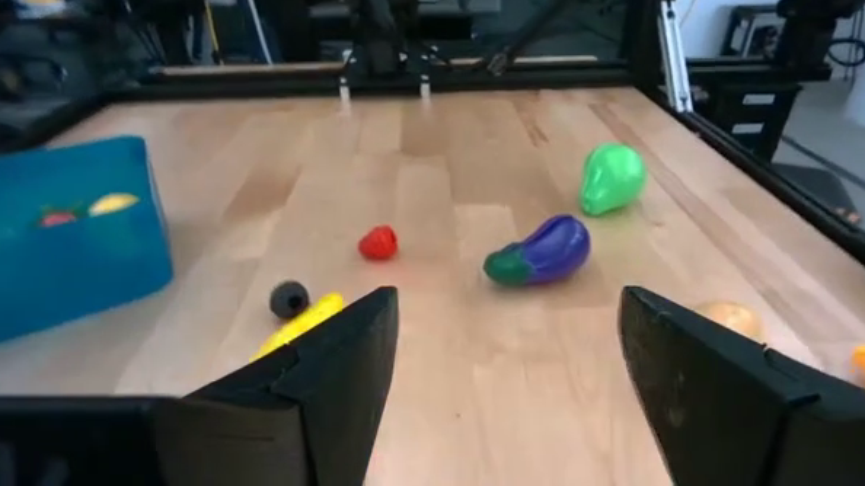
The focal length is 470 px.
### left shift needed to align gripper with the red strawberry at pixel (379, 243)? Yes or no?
yes

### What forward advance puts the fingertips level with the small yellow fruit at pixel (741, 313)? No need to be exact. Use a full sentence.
The forward offset of the small yellow fruit at pixel (741, 313) from the gripper's fingertips along the tool axis is 10 centimetres.

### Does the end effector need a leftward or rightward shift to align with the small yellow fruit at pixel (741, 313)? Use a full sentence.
In the photo, the small yellow fruit at pixel (741, 313) is found to the right of the gripper.

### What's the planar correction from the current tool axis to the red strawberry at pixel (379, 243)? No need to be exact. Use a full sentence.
In the end effector's frame, pointing the fingers straight at the red strawberry at pixel (379, 243) calls for a shift of 7 centimetres left and 6 centimetres down.

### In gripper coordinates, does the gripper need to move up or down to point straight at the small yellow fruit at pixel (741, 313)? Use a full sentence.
In the end effector's frame, the vertical direction toward the small yellow fruit at pixel (741, 313) is down.

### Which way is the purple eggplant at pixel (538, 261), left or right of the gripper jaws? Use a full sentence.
To grasp the purple eggplant at pixel (538, 261), the jaws have to slide right.

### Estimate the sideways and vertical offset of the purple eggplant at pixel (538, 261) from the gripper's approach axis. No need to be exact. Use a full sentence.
The sideways and vertical offset from the gripper's axis to the purple eggplant at pixel (538, 261) is 4 centimetres right and 6 centimetres down.

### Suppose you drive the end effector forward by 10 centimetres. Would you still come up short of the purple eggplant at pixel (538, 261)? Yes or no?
yes

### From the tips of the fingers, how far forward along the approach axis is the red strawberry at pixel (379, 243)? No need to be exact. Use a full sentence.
The remaining forward travel before the fingers are even with the red strawberry at pixel (379, 243) is 20 centimetres.

